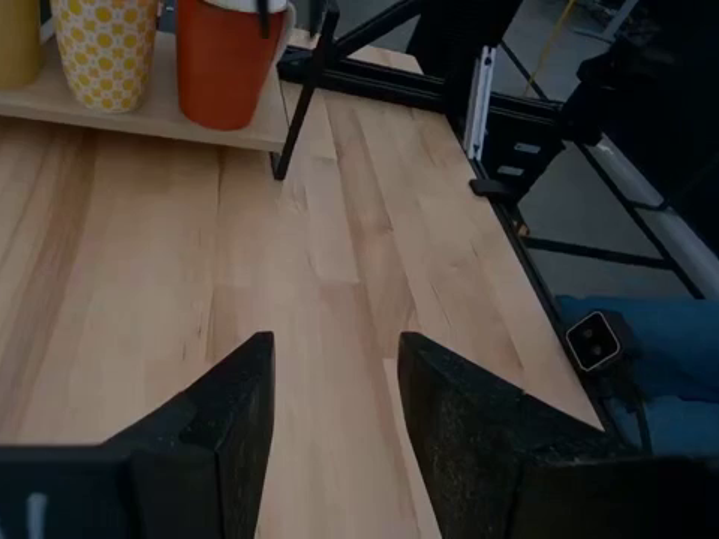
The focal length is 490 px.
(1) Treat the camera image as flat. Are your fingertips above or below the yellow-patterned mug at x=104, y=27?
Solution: below
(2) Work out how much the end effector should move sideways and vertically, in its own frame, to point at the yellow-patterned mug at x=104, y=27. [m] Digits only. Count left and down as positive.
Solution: [+0.168, -0.110]
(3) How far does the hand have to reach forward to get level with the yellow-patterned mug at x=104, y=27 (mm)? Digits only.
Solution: 330
